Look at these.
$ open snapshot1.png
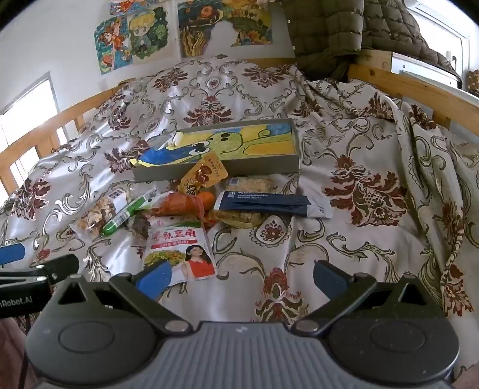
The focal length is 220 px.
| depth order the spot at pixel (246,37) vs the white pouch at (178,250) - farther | spot at pixel (246,37) |
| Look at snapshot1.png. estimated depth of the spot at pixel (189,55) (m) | 1.01 |
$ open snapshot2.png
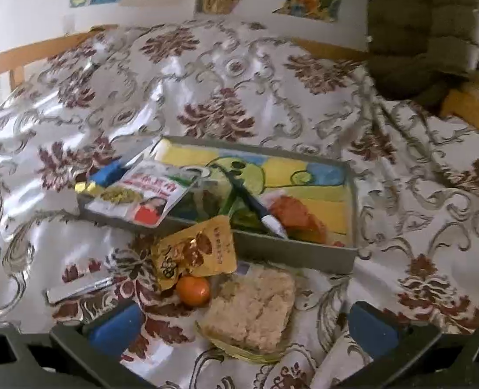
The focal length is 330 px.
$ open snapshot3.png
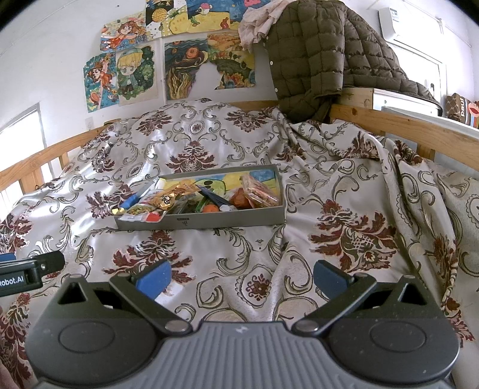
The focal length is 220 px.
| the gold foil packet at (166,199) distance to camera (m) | 0.42 |
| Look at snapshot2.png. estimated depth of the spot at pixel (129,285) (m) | 0.31 |
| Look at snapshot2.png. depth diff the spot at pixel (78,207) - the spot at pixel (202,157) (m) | -0.15 |
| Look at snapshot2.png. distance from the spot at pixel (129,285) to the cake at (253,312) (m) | 0.13 |
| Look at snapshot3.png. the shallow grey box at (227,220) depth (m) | 0.38 |
